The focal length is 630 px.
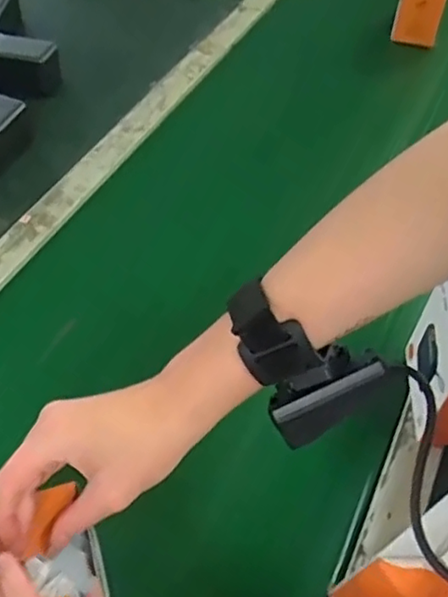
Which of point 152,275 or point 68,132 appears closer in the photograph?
point 68,132

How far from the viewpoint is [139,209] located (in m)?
1.186

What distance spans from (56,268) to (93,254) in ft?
0.244

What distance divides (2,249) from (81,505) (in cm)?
38.5

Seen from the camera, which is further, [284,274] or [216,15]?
[216,15]

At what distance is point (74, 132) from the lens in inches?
32.18

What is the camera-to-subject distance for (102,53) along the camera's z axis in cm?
111.5

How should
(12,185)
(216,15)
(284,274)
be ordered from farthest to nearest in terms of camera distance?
(216,15), (12,185), (284,274)

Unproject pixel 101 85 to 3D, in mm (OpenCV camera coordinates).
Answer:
(-227, -392, 1152)

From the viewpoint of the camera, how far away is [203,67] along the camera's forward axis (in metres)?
0.894

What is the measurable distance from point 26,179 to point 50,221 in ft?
0.313

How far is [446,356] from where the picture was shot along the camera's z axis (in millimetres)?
486

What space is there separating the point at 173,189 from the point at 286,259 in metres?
0.949

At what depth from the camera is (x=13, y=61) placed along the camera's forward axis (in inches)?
31.22

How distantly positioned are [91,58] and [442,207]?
3.244 feet

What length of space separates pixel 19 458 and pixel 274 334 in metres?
0.154

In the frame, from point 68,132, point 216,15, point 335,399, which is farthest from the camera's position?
point 216,15

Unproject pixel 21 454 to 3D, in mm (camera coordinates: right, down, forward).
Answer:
(-110, 85, 340)

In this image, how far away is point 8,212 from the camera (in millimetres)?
731

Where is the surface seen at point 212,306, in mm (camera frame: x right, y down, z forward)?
(-27, 19, 1401)

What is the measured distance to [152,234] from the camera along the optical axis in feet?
4.084

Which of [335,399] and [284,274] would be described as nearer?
[284,274]

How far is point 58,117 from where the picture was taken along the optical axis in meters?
0.801
